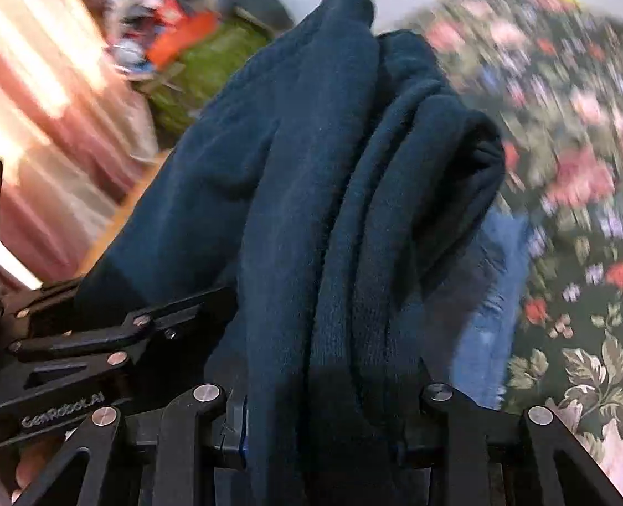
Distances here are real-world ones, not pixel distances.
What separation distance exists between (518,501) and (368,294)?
0.064 m

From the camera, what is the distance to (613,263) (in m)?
0.132

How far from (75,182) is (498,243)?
1497 millimetres

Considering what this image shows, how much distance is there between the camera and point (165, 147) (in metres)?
1.389

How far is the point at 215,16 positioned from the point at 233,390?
138.0 centimetres

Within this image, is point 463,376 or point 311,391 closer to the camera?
point 311,391

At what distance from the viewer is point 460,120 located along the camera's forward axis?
91mm

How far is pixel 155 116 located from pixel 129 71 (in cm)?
25.5

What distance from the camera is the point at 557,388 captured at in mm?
118

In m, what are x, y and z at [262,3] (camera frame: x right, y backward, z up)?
(-0.194, -1.038, 0.949)

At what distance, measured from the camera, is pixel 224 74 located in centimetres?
111.0

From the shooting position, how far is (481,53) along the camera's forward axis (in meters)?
0.265

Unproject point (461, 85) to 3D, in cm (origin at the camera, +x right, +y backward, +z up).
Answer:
(14.4, -27.8, 16.1)

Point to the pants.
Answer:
(306, 166)

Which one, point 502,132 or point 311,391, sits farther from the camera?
point 502,132

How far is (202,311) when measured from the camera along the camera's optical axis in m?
0.140

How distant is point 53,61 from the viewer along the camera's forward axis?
0.991 m

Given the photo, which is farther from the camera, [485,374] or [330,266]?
[485,374]
